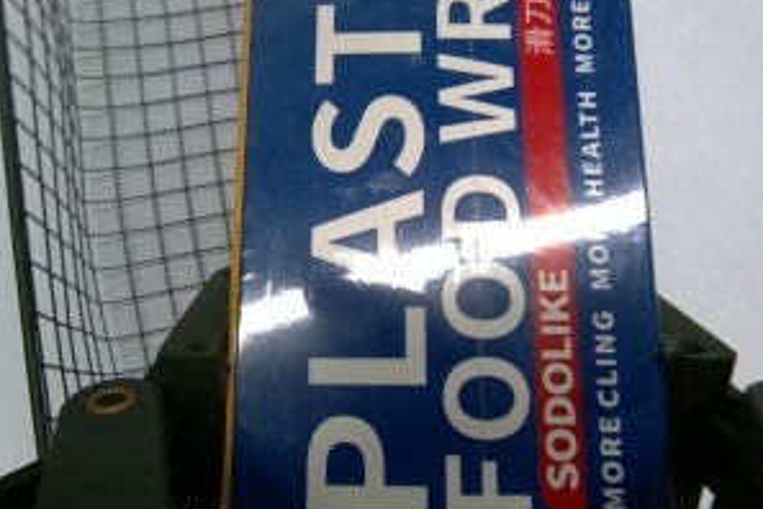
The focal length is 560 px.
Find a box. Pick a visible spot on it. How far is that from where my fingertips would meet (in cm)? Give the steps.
Where the fingertips would meet: pixel (409, 300), depth ≈ 11.2 cm
Box: pixel (448, 471), depth ≈ 7.3 cm
Ahead = object depth − fingertip depth = 7.3 − 11.2 = -3.9 cm
Right of the fingertips ≈ 0.2 cm
Down from the fingertips ≈ 2.2 cm
Straight-line distance = √(ahead² + right² + down²) = √((-3.9)² + 0.2² + 2.2²) = 4.5 cm
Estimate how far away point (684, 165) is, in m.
0.24
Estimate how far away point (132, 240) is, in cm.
22.6
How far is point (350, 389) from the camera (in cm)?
7.6
